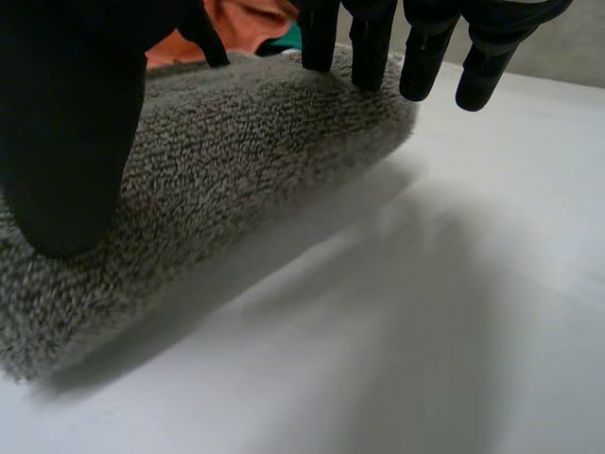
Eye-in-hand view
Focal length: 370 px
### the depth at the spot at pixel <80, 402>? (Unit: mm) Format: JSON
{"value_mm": 114}

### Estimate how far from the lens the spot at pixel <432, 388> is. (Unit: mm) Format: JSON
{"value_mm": 117}

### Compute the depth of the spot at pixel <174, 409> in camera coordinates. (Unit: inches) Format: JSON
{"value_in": 4.4}

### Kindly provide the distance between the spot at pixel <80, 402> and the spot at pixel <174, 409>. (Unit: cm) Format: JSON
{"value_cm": 3.0}

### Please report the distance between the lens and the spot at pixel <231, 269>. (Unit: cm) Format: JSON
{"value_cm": 16.3}

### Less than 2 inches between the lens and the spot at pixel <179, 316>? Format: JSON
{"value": false}

